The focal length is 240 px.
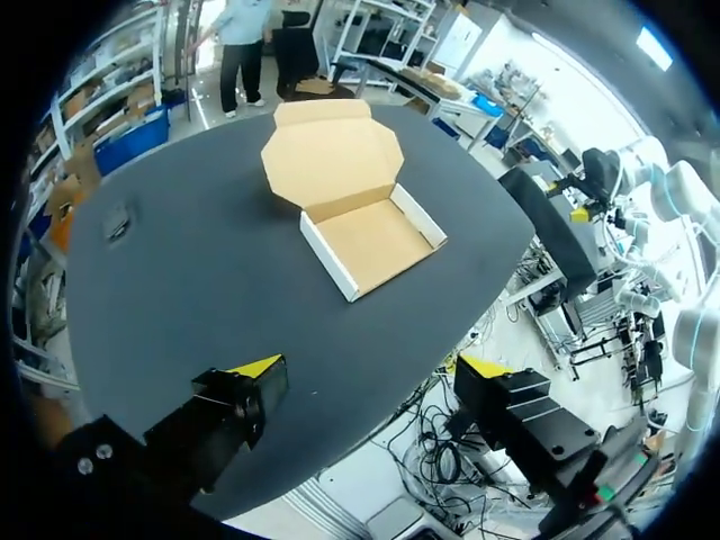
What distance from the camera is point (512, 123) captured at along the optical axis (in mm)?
2803

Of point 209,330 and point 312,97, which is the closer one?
point 209,330

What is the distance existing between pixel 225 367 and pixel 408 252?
1.084 feet

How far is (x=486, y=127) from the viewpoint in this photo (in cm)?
173.7

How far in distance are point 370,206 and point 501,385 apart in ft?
1.30

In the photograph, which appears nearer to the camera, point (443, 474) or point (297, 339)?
point (297, 339)

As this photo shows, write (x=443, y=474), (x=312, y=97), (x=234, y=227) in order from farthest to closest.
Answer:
(x=312, y=97) → (x=443, y=474) → (x=234, y=227)

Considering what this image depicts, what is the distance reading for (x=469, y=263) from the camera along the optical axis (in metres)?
0.44

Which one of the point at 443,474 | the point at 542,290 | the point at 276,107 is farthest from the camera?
the point at 276,107

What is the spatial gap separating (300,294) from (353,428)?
18.8 cm

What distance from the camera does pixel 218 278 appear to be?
276 mm

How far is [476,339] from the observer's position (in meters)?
1.28

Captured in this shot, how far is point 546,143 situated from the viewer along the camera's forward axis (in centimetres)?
256.6

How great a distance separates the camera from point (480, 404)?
0.08 metres

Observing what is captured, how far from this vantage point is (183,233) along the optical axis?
0.28 m

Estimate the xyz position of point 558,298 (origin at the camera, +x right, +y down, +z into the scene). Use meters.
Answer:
(1.350, 0.146, 1.306)

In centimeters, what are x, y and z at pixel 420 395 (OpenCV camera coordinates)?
(22.3, 52.9, 96.1)

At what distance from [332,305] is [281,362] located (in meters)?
0.22

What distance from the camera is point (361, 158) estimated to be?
0.37 m

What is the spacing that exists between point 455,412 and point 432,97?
1.77m

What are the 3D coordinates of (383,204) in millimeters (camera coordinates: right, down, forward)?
(23, -141, 436)

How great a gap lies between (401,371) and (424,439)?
0.82m

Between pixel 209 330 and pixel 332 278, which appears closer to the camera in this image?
pixel 209 330
